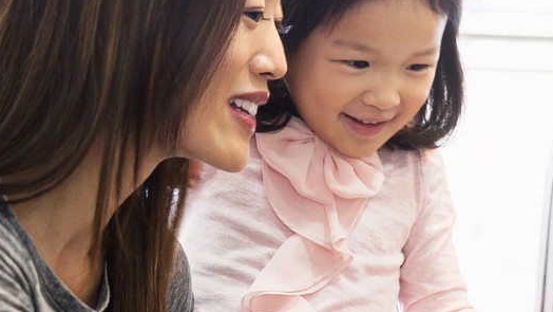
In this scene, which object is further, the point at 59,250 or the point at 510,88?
the point at 510,88

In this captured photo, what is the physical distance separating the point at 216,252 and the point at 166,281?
0.16m

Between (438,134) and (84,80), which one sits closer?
(84,80)

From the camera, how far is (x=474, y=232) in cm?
283

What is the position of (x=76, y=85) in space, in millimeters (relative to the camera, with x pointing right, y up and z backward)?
(-130, 46, -760)

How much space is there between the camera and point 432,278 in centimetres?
113

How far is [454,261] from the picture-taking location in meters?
1.15

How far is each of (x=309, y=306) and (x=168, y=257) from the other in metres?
0.16

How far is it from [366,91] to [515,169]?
1852mm

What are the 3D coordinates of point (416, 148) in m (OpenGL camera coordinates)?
(0.14, 0.01, -1.16)

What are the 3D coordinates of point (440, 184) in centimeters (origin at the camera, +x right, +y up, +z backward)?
(17, -3, -117)

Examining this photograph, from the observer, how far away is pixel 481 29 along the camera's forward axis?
9.18 feet

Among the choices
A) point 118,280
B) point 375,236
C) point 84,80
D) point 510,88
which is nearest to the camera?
point 84,80

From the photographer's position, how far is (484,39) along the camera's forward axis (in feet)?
9.21

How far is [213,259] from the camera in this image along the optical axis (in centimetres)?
109

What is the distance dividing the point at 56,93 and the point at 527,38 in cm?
218

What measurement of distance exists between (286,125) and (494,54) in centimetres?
180

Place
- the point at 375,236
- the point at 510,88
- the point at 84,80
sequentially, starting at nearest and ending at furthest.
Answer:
1. the point at 84,80
2. the point at 375,236
3. the point at 510,88

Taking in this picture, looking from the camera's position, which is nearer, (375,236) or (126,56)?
(126,56)

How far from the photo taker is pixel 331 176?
1.07m

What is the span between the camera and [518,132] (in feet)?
9.17

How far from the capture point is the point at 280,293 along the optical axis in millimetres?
1027

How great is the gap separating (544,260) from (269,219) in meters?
0.27
